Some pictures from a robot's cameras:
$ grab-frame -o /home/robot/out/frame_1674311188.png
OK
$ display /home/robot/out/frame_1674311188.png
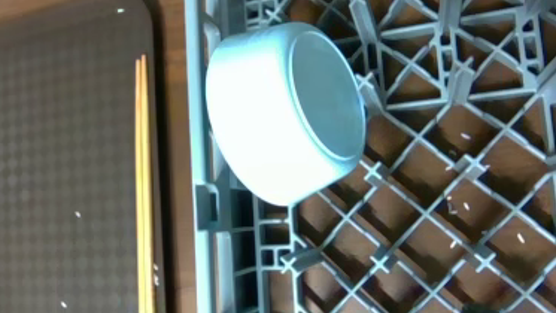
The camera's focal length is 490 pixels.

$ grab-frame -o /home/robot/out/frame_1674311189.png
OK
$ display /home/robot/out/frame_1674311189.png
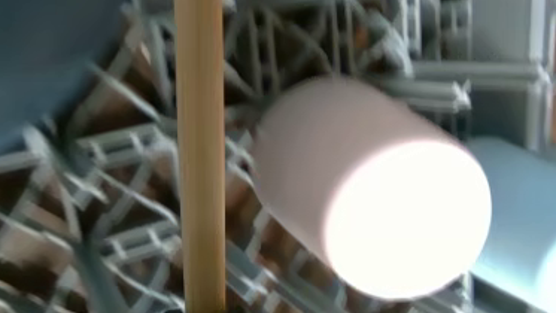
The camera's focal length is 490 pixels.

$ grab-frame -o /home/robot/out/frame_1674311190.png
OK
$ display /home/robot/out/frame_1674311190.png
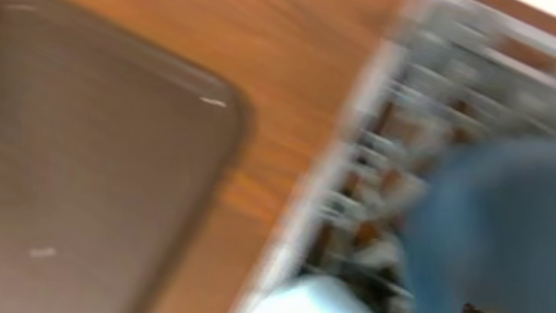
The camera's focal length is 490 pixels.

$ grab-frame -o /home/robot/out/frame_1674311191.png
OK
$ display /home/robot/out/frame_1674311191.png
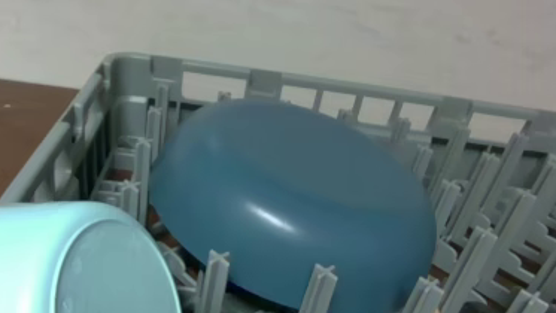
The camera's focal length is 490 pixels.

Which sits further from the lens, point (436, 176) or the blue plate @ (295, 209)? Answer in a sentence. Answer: I think point (436, 176).
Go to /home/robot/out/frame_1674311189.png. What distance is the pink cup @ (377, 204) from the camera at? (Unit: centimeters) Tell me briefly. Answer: Somewhere near 15.7 cm.
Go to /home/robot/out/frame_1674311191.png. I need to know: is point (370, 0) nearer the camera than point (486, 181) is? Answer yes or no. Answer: No
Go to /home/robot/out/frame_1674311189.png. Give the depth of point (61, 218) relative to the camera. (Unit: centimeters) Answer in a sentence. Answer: I'd say 21.6 cm.
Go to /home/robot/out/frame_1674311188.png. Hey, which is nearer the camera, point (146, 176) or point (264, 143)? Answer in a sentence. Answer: It's point (264, 143).
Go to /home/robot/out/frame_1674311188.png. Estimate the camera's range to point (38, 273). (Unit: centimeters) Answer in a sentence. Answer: It's 45.0 cm away.
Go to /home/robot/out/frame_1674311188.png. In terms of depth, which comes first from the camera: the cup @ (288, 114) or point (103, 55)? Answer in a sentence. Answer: Pretty sure it's the cup @ (288, 114).
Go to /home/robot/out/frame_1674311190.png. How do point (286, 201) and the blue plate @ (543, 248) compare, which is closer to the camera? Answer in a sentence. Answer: The closer one is the blue plate @ (543, 248).
